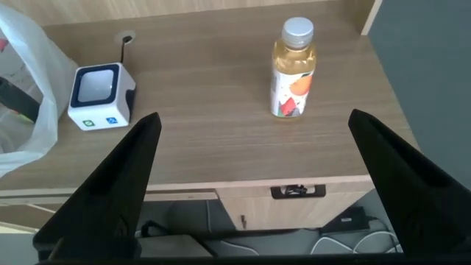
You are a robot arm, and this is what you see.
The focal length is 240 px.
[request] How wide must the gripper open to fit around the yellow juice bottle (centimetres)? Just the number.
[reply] 5.9
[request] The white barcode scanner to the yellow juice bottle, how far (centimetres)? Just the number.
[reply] 34.4
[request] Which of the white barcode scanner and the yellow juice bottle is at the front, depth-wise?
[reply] yellow juice bottle
